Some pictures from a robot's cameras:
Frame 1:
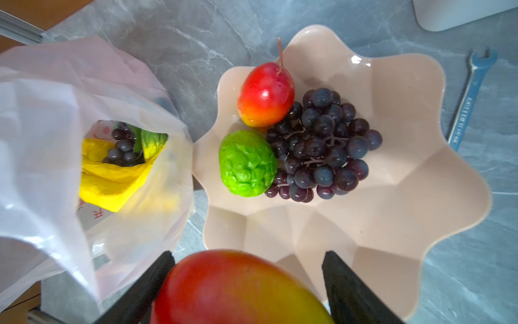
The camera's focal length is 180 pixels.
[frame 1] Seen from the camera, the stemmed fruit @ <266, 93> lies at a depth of 16 centimeters.
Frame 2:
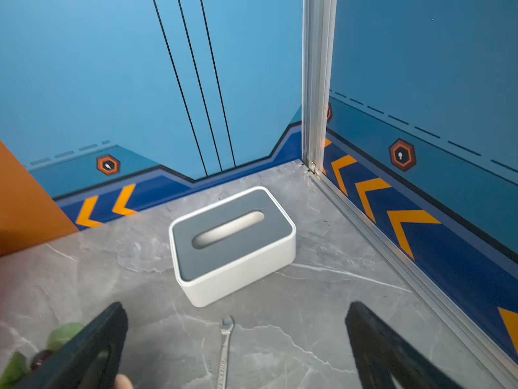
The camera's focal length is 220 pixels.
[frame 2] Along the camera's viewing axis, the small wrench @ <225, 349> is 27 centimeters out.
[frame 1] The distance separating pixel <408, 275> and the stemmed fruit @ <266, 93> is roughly 18 centimeters.
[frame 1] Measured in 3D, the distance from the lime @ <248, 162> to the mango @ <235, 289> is 12 centimeters.
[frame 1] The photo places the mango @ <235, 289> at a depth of 7 centimeters.
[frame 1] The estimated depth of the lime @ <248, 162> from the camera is 18 centimeters.
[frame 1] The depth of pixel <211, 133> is 22 centimeters.
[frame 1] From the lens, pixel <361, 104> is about 20 centimeters away.
